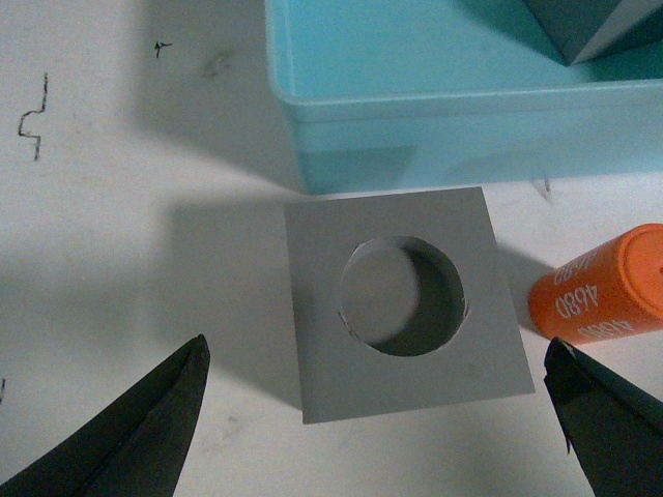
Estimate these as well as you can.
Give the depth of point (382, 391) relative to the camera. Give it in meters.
around 0.154 meters

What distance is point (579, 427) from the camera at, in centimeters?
around 8.8 centimeters

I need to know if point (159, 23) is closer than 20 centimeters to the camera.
no

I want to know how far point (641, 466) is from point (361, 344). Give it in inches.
around 3.8 inches

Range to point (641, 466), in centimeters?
around 7.3 centimeters

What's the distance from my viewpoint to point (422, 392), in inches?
around 6.1 inches

